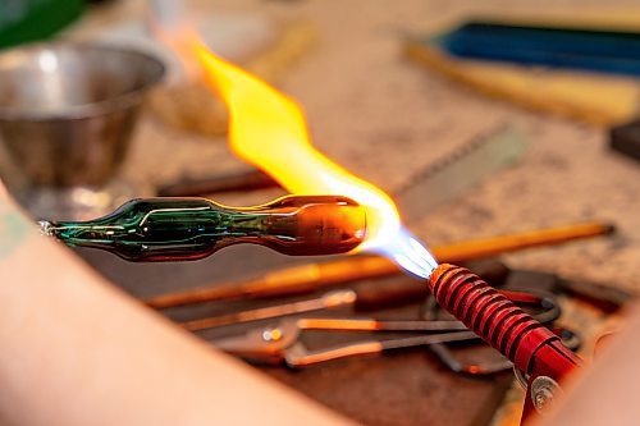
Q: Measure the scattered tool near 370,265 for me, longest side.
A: around 10.6 inches
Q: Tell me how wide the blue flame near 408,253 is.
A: Best guess: 0.5 inches.
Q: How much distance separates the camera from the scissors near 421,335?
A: I'd estimate 29.2 inches.
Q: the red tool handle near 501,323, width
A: I'd put it at 0.7 inches.
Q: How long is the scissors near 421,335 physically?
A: My estimate is 7.0 inches.
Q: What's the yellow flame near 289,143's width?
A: About 1.2 inches, judging by the image.
